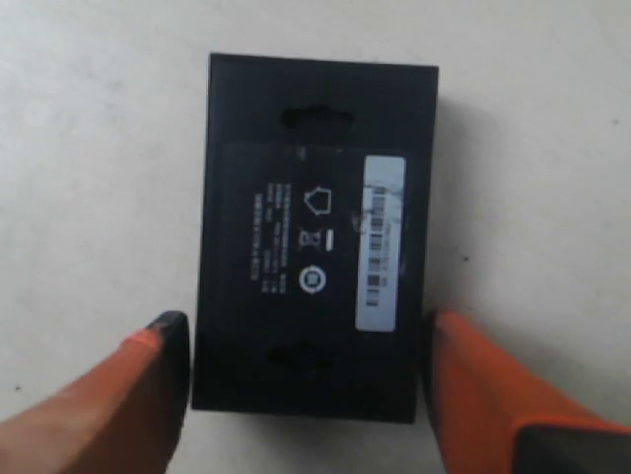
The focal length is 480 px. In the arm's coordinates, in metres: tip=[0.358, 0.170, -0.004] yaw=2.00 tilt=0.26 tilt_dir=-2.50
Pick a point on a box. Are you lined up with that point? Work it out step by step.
Box: pixel (318, 153)
Spot straight below the gripper: (311, 345)
Offset right in the image ≈ 0.001 m
Offset up in the image ≈ 0.047 m
Image right, in the arm's axes = (cos(yaw), sin(yaw)) = (cos(2.00), sin(2.00)) = (-0.416, 0.909)
Image up, in the arm's axes = (-sin(yaw), cos(yaw)) = (-0.909, -0.416)
Move = offset right × image right + offset up × image up = 0.001 × (-0.416, 0.909) + 0.047 × (-0.909, -0.416) = (-0.043, -0.019) m
Goal = tip + move = (0.358, 0.170) + (-0.043, -0.019) = (0.315, 0.151) m
Length of the move = √((-0.043)² + (-0.019)²) = 0.047 m
Lined up (within 0.02 m)? 0.047 ≥ 0.02, so no
